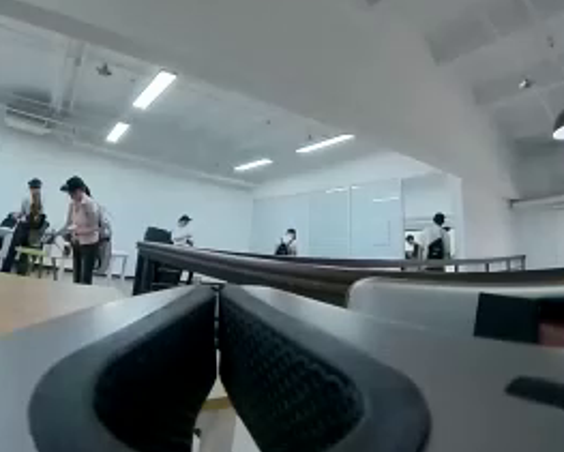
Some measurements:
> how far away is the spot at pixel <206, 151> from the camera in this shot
6.15 m from the camera.
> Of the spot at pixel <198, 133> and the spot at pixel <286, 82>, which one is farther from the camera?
The more distant is the spot at pixel <198, 133>.
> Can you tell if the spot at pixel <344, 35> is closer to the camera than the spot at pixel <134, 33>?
no
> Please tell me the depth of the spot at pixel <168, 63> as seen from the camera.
1.83 m.
